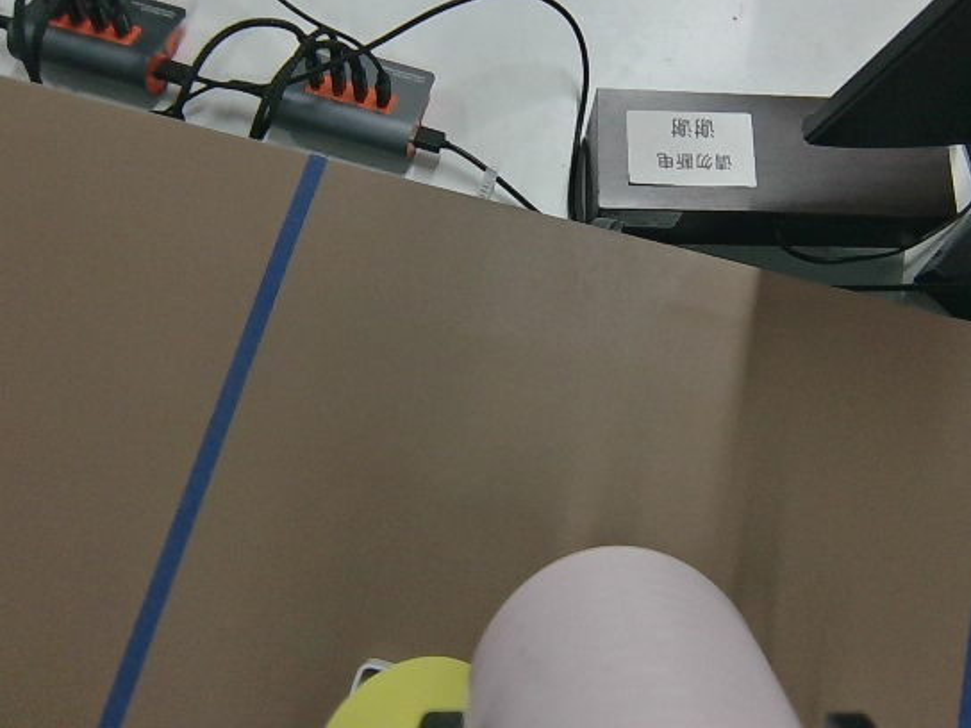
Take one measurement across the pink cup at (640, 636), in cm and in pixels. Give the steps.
Real size ≈ 5.9 cm
Edges: (482, 636), (752, 636)
Size in the image = 752 - 482 = 270 px
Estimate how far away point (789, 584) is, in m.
0.418
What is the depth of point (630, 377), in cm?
43.7
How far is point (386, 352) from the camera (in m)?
0.429
